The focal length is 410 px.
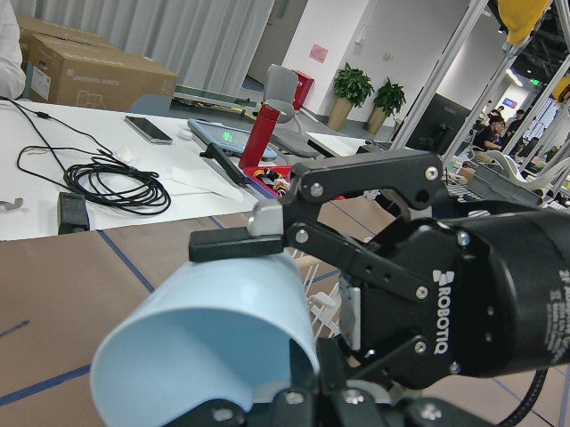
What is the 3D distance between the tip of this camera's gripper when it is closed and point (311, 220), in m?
0.056

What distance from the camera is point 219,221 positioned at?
2.807 feet

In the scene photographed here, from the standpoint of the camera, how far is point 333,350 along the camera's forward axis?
0.145 meters

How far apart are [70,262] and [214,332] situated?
1.570 ft

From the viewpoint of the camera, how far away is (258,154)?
135.5 cm

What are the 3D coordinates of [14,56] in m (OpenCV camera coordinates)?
(-0.893, -0.522, 1.347)

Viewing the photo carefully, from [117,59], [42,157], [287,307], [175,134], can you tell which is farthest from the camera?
[117,59]

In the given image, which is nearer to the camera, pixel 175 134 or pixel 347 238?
pixel 347 238

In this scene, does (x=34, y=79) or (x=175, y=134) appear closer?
(x=175, y=134)

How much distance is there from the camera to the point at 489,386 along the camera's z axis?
754 millimetres

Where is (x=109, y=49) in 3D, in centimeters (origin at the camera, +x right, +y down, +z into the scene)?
(-132.0, -123.3, 305.9)

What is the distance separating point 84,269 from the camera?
579mm

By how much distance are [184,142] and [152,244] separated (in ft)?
2.416

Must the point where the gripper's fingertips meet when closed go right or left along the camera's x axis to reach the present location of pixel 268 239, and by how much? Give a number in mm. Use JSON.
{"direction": "left", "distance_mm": 20}

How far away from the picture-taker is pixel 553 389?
832 millimetres

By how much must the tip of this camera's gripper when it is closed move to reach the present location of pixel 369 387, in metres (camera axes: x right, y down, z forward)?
(0.020, 0.011, 0.003)

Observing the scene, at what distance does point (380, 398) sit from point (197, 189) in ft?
3.289

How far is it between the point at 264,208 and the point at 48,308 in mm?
453

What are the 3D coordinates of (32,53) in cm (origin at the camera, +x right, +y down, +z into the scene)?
(-161.5, -102.6, 260.8)

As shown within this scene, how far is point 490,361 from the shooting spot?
0.173m

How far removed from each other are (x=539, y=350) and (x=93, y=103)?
3074mm

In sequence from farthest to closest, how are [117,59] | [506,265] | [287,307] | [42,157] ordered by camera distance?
1. [117,59]
2. [42,157]
3. [506,265]
4. [287,307]

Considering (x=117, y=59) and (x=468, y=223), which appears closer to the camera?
(x=468, y=223)

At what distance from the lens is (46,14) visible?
305.4cm

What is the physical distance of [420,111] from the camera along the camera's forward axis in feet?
4.113

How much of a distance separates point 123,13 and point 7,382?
3751 mm

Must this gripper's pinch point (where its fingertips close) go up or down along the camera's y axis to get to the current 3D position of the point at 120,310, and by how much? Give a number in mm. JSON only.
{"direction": "down", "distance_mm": 69}
